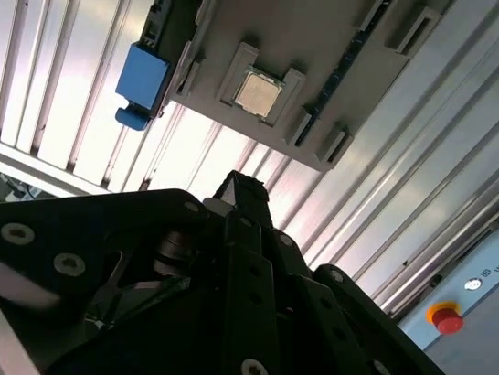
Across, is the processor chip bigger than 0.8 inches?
yes

i need the depth for the processor chip
Its depth is about 12.7 inches.

